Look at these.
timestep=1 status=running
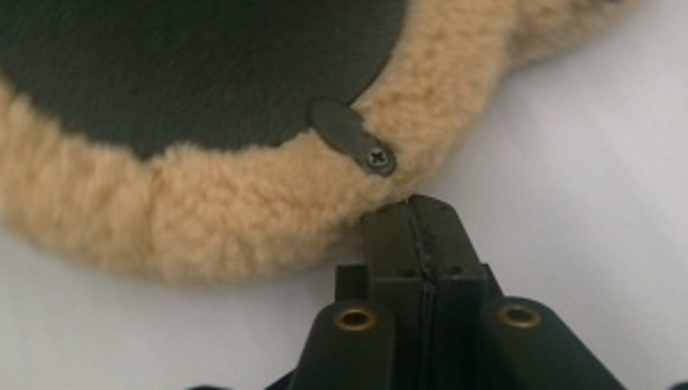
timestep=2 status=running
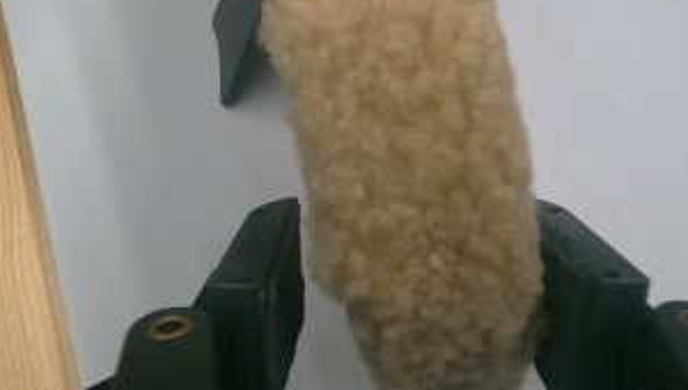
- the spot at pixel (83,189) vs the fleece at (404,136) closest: the fleece at (404,136)
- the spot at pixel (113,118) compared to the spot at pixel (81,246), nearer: the spot at pixel (81,246)
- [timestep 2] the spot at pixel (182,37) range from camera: 21.5 centimetres
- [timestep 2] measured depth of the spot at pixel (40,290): 17.4 centimetres
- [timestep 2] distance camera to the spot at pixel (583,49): 24.7 centimetres
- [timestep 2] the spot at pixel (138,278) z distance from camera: 16.3 centimetres
